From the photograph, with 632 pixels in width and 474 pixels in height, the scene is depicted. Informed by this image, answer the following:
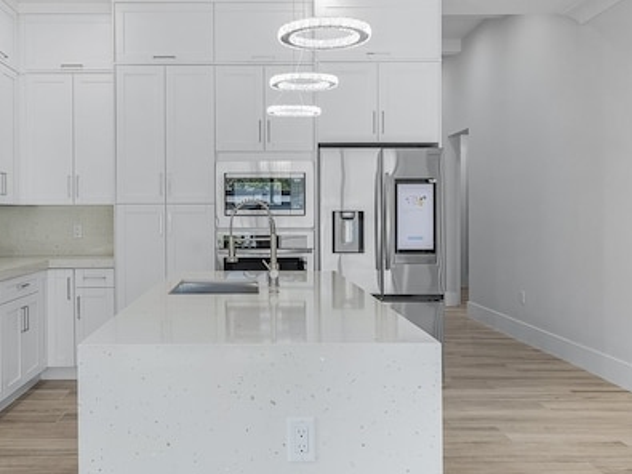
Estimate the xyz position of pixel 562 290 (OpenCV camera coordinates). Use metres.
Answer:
(2.12, 0.46, 5.83)

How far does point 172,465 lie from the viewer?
6.01 feet

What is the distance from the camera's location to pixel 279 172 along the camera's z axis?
4.76m

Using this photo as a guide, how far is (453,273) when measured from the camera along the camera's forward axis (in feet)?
30.1

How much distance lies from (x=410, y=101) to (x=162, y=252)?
2.23m

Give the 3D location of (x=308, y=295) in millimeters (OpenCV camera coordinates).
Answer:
(-38, 241, 2661)

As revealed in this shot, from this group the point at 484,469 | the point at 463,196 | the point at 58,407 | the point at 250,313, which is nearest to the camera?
the point at 250,313

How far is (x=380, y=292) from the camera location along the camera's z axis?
15.9 ft

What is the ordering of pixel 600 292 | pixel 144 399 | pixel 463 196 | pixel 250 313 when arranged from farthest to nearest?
pixel 463 196 → pixel 600 292 → pixel 250 313 → pixel 144 399

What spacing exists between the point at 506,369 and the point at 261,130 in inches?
111

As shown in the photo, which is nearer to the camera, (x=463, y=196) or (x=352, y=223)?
(x=352, y=223)

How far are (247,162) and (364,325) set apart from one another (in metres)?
2.91

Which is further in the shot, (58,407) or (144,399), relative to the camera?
(58,407)

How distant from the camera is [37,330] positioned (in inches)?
180

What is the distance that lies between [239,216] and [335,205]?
727mm

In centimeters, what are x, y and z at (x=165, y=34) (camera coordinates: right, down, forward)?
(-116, -157, 472)

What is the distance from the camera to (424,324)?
490 centimetres

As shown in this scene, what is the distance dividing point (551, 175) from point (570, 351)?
5.10ft

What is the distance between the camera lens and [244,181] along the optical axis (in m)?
4.75

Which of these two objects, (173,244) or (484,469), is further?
(173,244)

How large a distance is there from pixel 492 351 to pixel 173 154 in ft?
11.3

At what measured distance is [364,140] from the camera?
4.89 m

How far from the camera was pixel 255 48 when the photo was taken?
4.78m
